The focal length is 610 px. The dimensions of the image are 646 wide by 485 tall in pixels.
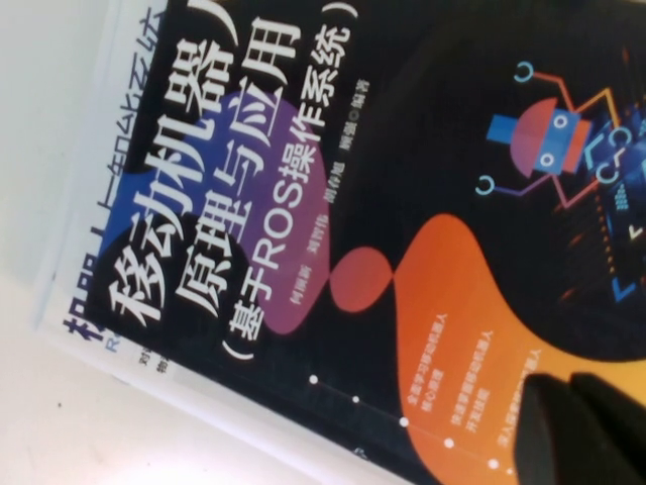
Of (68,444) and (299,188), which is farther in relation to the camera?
(68,444)

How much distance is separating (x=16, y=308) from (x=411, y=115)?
283 mm

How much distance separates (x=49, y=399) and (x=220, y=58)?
0.23m

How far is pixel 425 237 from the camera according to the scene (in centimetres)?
21.4

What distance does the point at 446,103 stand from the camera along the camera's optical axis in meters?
0.21

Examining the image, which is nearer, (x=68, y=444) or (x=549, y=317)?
(x=549, y=317)

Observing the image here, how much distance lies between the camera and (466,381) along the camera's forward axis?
0.21 meters

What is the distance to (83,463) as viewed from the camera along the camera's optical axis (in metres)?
0.35

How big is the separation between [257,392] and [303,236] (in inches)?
2.57

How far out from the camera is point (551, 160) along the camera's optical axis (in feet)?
0.65

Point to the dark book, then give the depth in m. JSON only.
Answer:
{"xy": [404, 202], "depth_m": 0.218}

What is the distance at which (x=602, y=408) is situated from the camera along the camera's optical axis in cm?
10.0

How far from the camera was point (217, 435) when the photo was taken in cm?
31.6

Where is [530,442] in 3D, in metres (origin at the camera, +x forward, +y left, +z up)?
(0.110, -0.037, -0.033)

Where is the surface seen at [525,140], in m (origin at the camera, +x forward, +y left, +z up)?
(0.201, -0.067, 0.038)

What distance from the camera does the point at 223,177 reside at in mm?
250

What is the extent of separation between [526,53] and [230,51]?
115 mm

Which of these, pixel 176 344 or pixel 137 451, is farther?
pixel 137 451
